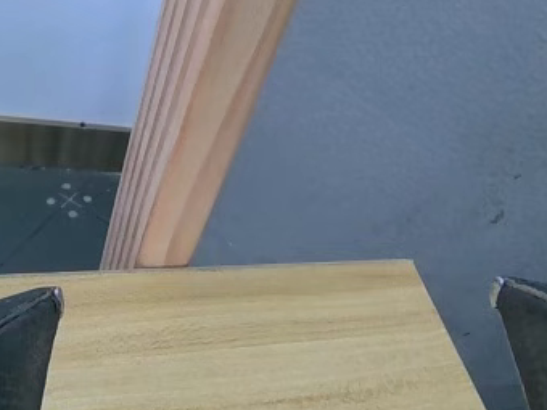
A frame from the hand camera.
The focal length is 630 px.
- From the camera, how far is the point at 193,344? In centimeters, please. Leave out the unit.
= 20.1
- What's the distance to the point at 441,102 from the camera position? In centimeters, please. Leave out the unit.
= 53.5
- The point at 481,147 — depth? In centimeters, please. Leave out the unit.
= 59.1
